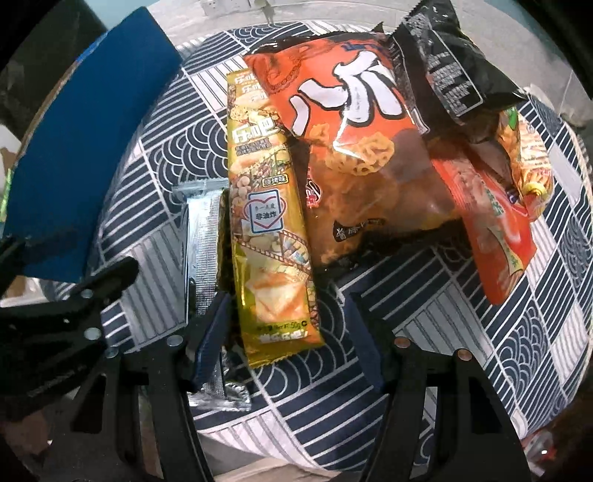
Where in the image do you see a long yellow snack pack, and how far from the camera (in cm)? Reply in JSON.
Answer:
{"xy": [267, 222], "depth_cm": 12.1}

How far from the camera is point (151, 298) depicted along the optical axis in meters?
0.145

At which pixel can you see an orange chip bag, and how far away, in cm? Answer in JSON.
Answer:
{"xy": [348, 148], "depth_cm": 8.7}

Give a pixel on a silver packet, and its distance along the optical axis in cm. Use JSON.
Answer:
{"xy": [202, 252], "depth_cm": 12.2}

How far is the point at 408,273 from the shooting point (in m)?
0.135

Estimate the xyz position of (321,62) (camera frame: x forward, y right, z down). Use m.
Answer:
(0.087, 0.017, -0.088)

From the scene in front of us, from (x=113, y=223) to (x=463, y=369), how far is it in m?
0.242

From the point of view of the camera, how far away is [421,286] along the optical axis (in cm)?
13.2

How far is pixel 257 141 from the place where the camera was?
0.433ft

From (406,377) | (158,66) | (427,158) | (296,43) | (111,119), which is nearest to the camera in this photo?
(406,377)

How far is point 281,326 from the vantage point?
109 millimetres

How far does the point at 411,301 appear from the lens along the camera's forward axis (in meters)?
0.130

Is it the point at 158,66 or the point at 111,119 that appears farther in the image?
the point at 158,66

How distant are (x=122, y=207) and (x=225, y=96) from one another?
5.45 inches

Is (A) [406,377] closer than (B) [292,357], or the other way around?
(A) [406,377]

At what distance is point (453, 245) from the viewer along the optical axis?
0.135m

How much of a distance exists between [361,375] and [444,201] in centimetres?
11.0

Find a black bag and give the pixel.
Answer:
(451, 66)

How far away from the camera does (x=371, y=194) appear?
9.4cm

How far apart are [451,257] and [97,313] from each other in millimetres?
217

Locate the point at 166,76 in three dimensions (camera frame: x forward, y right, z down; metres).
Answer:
(0.204, -0.152, -0.207)
